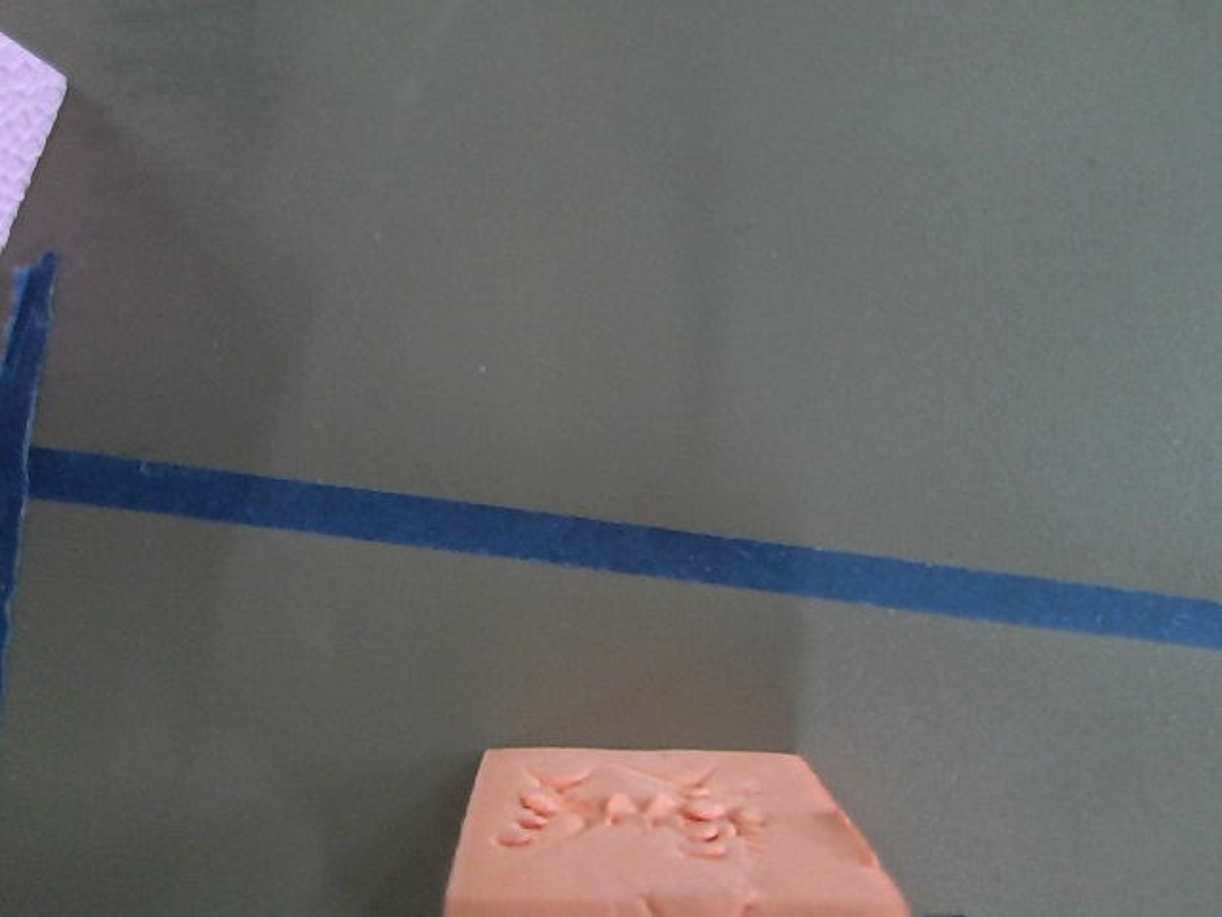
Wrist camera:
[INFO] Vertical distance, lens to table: 6.8 inches
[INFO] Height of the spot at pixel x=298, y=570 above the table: 0.0 inches
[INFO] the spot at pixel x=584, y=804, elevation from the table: 1.1 inches
